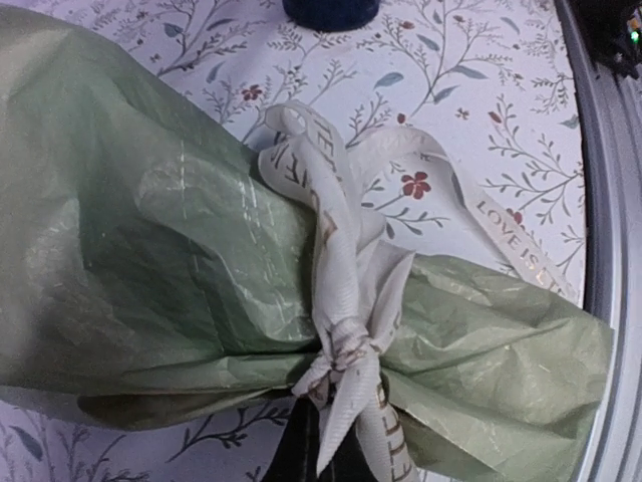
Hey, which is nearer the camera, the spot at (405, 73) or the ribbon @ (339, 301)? The ribbon @ (339, 301).
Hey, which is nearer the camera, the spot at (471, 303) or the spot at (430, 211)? The spot at (471, 303).
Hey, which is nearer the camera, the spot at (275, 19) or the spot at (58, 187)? The spot at (58, 187).
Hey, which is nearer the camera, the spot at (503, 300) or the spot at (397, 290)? The spot at (397, 290).
